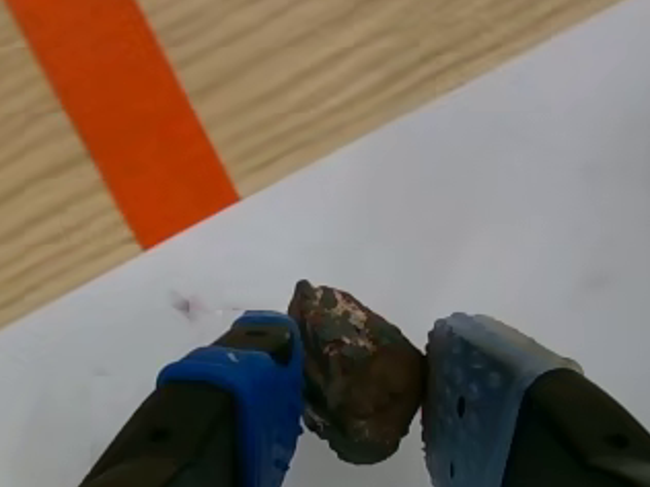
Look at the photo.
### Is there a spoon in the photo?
No, there is no spoon in the photo.

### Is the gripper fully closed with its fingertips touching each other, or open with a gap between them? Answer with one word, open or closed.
Open

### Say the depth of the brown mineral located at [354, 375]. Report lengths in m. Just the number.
0.139

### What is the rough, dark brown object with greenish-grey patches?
It looks like a rock or a piece of mineral.

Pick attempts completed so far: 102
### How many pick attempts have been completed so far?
So far, 102 pick attempts have been completed.

